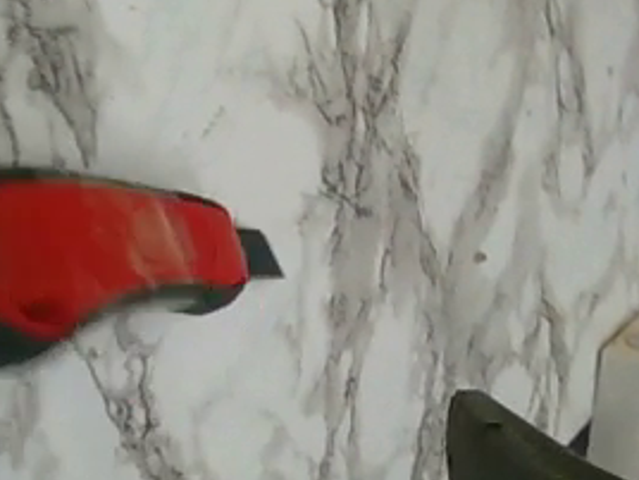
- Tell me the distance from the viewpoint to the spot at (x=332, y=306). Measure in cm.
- 36.9 cm
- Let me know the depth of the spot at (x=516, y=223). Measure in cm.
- 46.9 cm
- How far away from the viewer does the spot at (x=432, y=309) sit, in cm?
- 42.7 cm
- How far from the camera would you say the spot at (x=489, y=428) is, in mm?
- 123 mm
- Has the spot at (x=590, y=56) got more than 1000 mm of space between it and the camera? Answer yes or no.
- no
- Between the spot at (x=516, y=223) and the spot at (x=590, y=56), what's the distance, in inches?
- 3.8 in
